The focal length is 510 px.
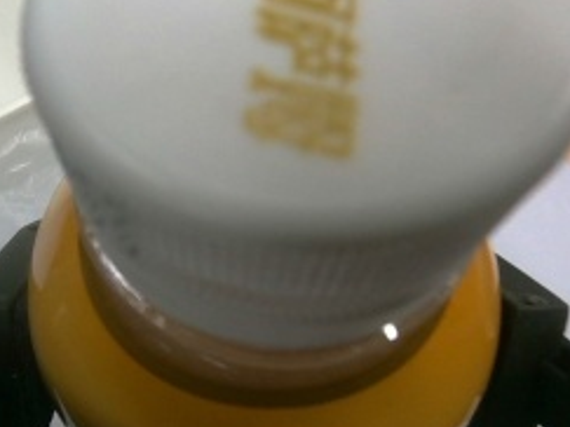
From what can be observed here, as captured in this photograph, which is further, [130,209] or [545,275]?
[545,275]

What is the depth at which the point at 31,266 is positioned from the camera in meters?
0.072

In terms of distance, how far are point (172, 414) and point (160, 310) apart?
16mm

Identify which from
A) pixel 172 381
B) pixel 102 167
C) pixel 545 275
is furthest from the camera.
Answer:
pixel 545 275

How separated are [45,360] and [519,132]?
62 mm

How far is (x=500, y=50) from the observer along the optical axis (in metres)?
0.045

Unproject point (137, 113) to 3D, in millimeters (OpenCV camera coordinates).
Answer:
(-12, -8, 39)

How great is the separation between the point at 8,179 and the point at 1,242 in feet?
0.083

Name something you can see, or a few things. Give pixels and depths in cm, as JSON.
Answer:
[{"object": "white cap", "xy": [310, 102], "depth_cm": 4.2}, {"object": "bottle", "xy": [249, 421], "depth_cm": 6.1}]

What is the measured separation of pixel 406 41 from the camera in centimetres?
4.4

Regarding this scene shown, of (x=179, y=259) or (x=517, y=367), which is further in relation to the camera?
(x=517, y=367)

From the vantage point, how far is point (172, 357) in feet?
0.192

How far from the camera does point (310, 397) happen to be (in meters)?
0.062

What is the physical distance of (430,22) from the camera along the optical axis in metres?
0.045

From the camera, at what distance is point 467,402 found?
0.237 feet

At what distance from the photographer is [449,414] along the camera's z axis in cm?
7.0

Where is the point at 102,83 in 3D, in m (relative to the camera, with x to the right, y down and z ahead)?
(-0.015, -0.011, 0.040)

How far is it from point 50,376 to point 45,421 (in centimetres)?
1.3
